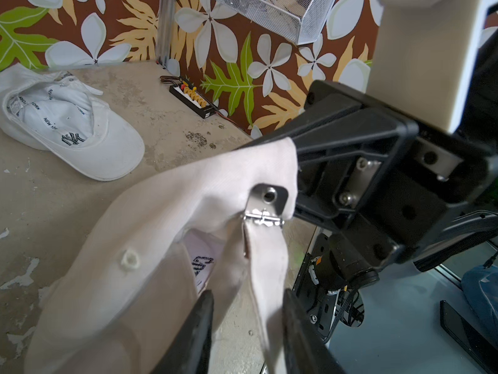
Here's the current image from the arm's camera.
The off-center distance of the small metal buckle @ (268,198) from the gripper centerline is 0.8 centimeters to the right.
The small metal buckle @ (268,198) lies ahead of the gripper tips, along the gripper axis, by 1.1 centimeters.
